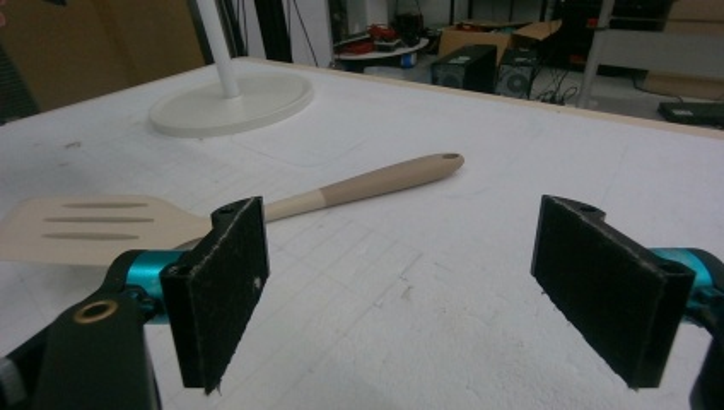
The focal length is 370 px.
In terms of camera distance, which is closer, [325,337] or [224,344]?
[224,344]

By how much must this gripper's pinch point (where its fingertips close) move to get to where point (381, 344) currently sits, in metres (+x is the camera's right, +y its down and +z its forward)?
(0.001, 0.060, 0.065)

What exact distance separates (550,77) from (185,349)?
2.653m

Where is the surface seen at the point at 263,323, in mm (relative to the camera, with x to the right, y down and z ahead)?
(-51, 62, 193)

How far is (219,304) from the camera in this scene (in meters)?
0.075

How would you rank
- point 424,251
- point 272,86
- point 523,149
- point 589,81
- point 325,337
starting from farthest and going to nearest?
point 589,81 → point 272,86 → point 523,149 → point 424,251 → point 325,337

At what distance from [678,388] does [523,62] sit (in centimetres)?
175.7

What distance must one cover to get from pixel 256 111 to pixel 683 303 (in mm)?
426

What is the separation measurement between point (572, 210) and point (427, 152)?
9.81 inches

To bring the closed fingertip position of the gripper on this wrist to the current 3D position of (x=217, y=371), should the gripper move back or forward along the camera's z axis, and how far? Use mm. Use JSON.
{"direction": "back", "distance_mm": 40}

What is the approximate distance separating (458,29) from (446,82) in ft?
3.919

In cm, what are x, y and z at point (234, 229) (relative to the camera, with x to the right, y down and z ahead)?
(-2.9, 0.6, 8.4)

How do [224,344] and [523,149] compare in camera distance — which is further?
[523,149]

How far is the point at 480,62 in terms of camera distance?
1705 millimetres

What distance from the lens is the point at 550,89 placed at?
2.102 meters

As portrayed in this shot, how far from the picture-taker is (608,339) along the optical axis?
0.246 feet

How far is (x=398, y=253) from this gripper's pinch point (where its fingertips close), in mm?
119

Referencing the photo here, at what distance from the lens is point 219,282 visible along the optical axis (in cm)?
7.5

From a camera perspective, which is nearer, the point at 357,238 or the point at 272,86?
the point at 357,238

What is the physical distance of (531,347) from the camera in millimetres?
169

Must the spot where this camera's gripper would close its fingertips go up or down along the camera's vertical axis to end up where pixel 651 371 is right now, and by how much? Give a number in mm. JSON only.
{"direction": "down", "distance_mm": 24}

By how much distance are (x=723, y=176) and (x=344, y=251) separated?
27.5 centimetres

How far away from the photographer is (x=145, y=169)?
353mm

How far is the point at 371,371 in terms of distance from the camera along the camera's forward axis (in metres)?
0.166

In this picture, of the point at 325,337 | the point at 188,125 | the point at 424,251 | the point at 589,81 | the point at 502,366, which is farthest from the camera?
the point at 589,81

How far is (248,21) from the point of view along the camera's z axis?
1.484 m

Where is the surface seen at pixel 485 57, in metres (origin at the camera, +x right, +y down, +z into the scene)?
(0.581, -0.690, 1.734)
